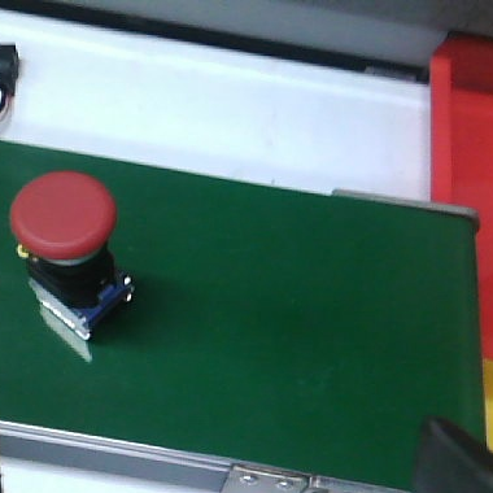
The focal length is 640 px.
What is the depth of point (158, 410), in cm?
27.6
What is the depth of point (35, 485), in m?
0.323
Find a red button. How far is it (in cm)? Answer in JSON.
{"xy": [62, 214], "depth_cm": 22.6}
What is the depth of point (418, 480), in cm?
11.1
